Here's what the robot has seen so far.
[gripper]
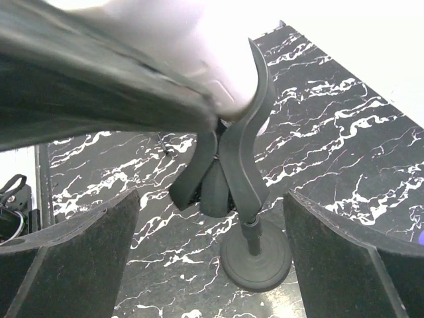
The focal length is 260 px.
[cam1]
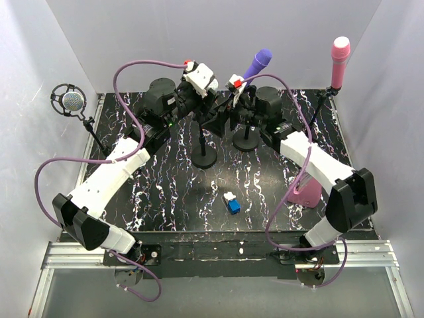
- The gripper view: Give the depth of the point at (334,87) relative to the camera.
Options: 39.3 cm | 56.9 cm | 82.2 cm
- 56.9 cm
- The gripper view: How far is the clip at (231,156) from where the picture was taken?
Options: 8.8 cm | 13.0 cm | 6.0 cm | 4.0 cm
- 13.0 cm
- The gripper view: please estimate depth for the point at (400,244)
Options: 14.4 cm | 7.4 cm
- 7.4 cm
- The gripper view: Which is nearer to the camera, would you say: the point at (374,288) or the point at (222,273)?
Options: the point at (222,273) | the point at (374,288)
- the point at (374,288)
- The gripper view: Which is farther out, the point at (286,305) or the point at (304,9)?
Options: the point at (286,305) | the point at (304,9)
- the point at (304,9)
